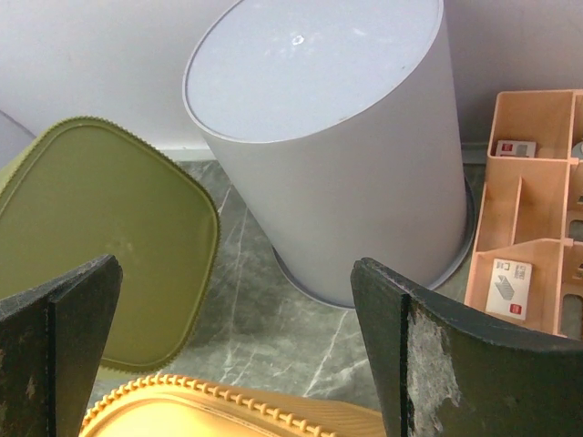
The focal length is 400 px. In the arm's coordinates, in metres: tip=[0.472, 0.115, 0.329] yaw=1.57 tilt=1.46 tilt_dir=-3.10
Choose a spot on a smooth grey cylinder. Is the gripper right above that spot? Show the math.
Smooth grey cylinder: pixel (319, 95)
Going straight down, the gripper lands at: (284, 312)
Error right in the image: about 0.033 m
Error up in the image: about 0.137 m
Image right, in the arm's axes = (cos(yaw), sin(yaw)) = (cos(1.57), sin(1.57)) = (0.001, 1.000)
Image up, in the arm's axes = (-sin(yaw), cos(yaw)) = (-1.000, 0.001)
Move = error right * image right + error up * image up = 0.033 * (0.001, 1.000) + 0.137 * (-1.000, 0.001) = (-0.137, 0.033) m
New position = tip + move = (0.472, 0.115) + (-0.137, 0.033) = (0.335, 0.148) m
Distance to move = sqrt((-0.137)^2 + 0.033^2) = 0.141 m
Lined up (within 0.02 m)? 0.141 >= 0.02, so no
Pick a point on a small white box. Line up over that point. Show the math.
Small white box: pixel (509, 279)
Going straight down, the gripper lands at: (284, 312)
Error right in the image: about 0.144 m
Error up in the image: about 0.083 m
Image right, in the arm's axes = (cos(yaw), sin(yaw)) = (cos(1.57), sin(1.57)) = (0.001, 1.000)
Image up, in the arm's axes = (-sin(yaw), cos(yaw)) = (-1.000, 0.001)
Move = error right * image right + error up * image up = 0.144 * (0.001, 1.000) + 0.083 * (-1.000, 0.001) = (-0.083, 0.144) m
New position = tip + move = (0.472, 0.115) + (-0.083, 0.144) = (0.389, 0.259) m
Distance to move = sqrt((-0.083)^2 + 0.144^2) = 0.166 m
Lined up already (within 0.02 m)? 0.166 >= 0.02, so no
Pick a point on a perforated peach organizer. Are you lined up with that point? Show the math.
Perforated peach organizer: pixel (556, 198)
Going straight down, the gripper lands at: (284, 312)
Error right in the image: about 0.201 m
Error up in the image: about 0.147 m
Image right, in the arm's axes = (cos(yaw), sin(yaw)) = (cos(1.57), sin(1.57)) = (0.001, 1.000)
Image up, in the arm's axes = (-sin(yaw), cos(yaw)) = (-1.000, 0.001)
Move = error right * image right + error up * image up = 0.201 * (0.001, 1.000) + 0.147 * (-1.000, 0.001) = (-0.147, 0.201) m
New position = tip + move = (0.472, 0.115) + (-0.147, 0.201) = (0.325, 0.316) m
Distance to move = sqrt((-0.147)^2 + 0.201^2) = 0.249 m
Lined up (within 0.02 m)? 0.249 >= 0.02, so no
